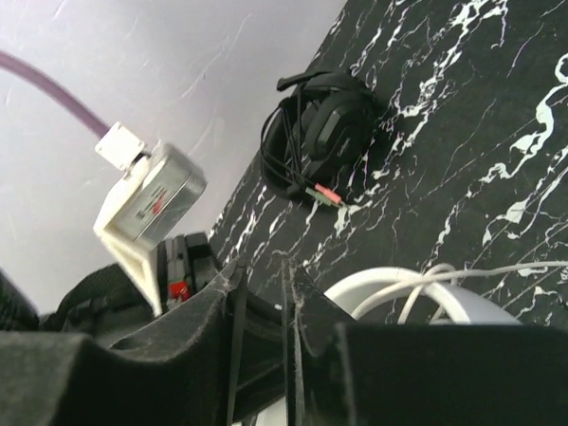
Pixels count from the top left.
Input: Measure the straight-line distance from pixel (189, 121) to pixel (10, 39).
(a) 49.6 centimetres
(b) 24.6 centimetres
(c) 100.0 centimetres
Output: b
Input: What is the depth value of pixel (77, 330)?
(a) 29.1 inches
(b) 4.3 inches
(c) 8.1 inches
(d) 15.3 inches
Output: c
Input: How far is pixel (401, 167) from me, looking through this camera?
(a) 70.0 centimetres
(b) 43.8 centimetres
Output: b
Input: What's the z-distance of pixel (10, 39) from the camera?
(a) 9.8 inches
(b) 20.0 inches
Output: b
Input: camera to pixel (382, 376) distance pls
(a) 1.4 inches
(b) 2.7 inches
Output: a
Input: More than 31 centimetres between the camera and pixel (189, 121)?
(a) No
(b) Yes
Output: b
